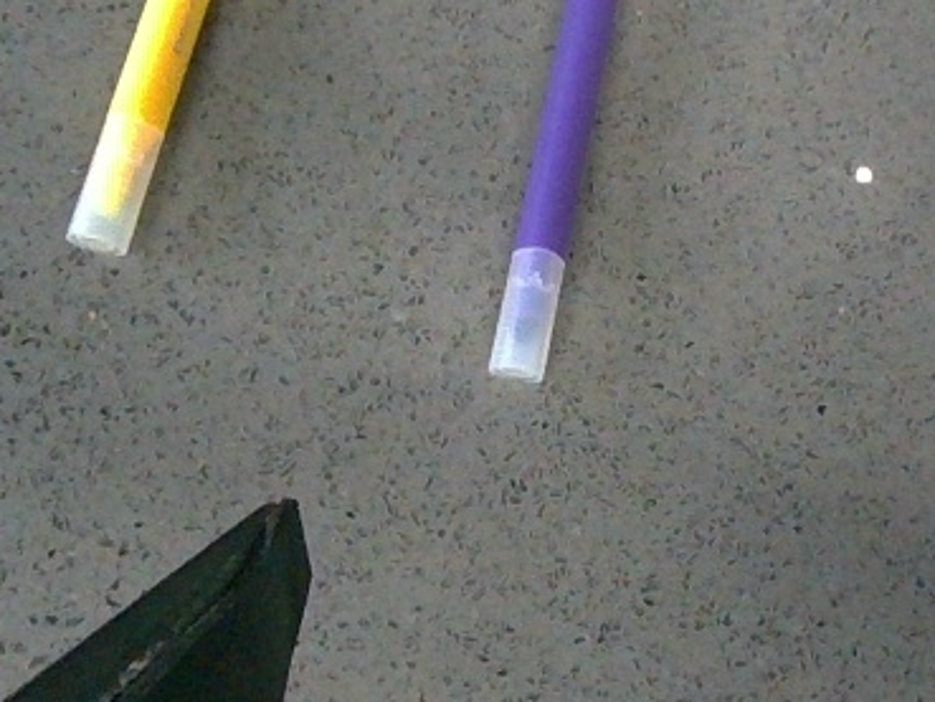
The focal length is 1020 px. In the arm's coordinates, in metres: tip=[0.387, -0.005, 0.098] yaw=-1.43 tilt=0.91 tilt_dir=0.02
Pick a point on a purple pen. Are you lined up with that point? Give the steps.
Purple pen: pixel (525, 323)
Going straight down, the gripper lands at: (530, 654)
Offset right in the image ~ -0.007 m
Offset up in the image ~ 0.086 m
Image right, in the arm's axes = (cos(yaw), sin(yaw)) = (cos(-1.43), sin(-1.43)) = (0.140, -0.990)
Image up, in the arm's axes = (-sin(yaw), cos(yaw)) = (0.990, 0.140)
Move = offset right * image right + offset up * image up = -0.007 * (0.140, -0.990) + 0.086 * (0.990, 0.140) = (0.084, 0.019) m
Target = tip + move = (0.387, -0.005) + (0.084, 0.019) = (0.471, 0.014) m
Distance to move = sqrt(0.084**2 + 0.019**2) = 0.086 m
Lined up (within 0.02 m)? 0.086 >= 0.02, so no
